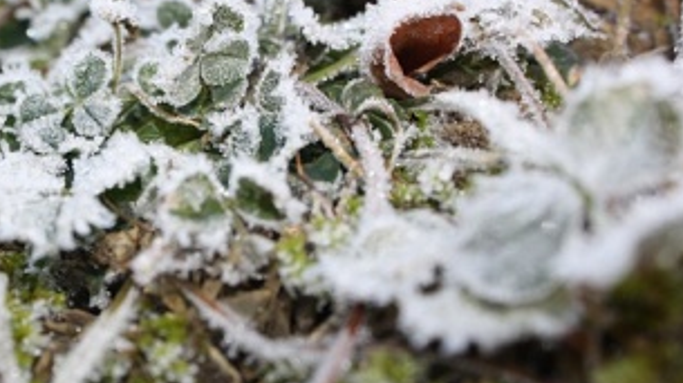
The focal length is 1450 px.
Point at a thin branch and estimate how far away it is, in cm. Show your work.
Pixel: (249, 334)
Edge pixels: (180, 287), (314, 363)
Size in the image = sqrt((314 - 180)**2 + (363 - 287)**2) = 154 px
True size ~ 1.7 cm
Depth = focal length * true size / size in the image = 1450 * 1.7 / 154 = 16.0 cm
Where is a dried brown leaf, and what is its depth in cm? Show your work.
Pixel: (415, 52)
Edge pixels: (379, 86), (457, 16)
Size in the image = sqrt((457 - 379)**2 + (86 - 16)**2) = 105 px
True size ~ 1.3 cm
Depth = focal length * true size / size in the image = 1450 * 1.3 / 105 = 18.0 cm
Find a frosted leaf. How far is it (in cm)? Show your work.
Pixel: (480, 319)
Edge pixels: (399, 319), (576, 321)
Size in the image = sqrt((576 - 399)**2 + (321 - 319)**2) = 177 px
True size ~ 1.8 cm
Depth = focal length * true size / size in the image = 1450 * 1.8 / 177 = 14.7 cm
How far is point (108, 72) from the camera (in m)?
0.183
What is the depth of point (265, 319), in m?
0.164
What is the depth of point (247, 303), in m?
0.165
